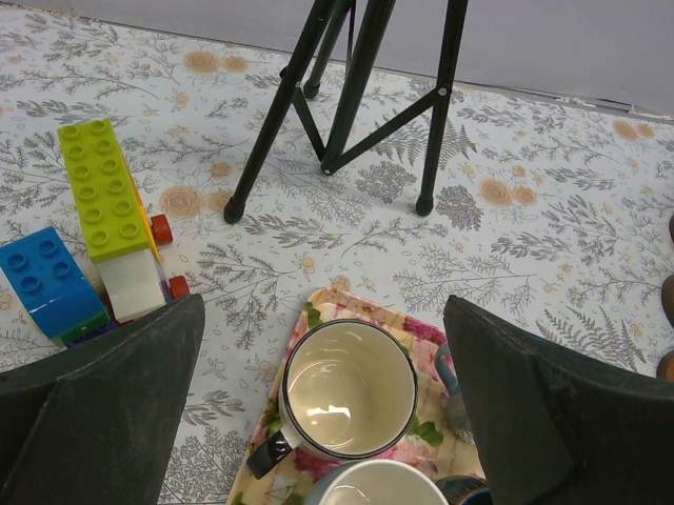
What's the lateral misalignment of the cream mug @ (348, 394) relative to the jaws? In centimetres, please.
Right 1.7 centimetres
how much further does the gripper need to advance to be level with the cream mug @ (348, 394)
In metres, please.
0.050 metres
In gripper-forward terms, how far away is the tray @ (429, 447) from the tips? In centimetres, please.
1.5 centimetres
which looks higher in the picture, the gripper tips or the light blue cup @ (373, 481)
The gripper tips
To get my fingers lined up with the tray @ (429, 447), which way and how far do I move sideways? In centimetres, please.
Right 8.5 centimetres
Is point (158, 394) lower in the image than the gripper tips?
Yes
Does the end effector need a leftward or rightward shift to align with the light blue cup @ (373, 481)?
Right
